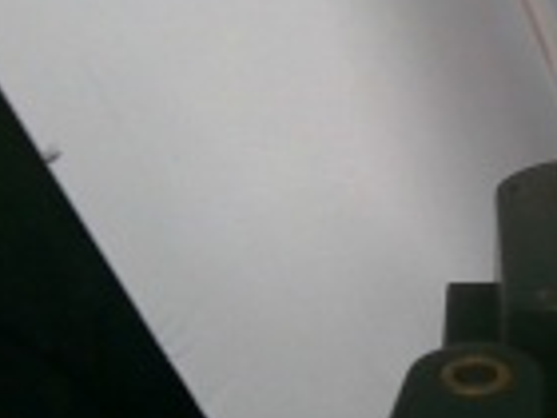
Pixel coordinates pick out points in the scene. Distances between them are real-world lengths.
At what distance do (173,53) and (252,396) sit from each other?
0.08 m

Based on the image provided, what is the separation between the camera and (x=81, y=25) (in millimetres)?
213

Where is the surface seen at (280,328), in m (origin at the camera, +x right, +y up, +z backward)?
(0.001, -0.023, -0.176)

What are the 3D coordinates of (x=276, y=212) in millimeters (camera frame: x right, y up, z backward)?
(1, -1, -184)

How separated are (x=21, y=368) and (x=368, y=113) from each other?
0.18 metres

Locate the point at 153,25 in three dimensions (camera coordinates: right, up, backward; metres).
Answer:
(-0.027, 0.041, -0.207)

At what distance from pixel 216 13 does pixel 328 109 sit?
0.04 m

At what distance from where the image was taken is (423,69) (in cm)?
18.2

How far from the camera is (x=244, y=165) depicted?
18.9 centimetres

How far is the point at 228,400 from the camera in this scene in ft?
0.58

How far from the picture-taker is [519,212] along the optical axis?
107mm

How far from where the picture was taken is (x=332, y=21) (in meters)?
0.19

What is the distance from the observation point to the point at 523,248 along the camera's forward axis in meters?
0.09

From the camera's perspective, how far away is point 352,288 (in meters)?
0.17

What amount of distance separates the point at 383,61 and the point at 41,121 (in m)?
0.08

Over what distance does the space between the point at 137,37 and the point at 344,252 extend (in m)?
0.07

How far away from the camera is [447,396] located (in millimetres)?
71
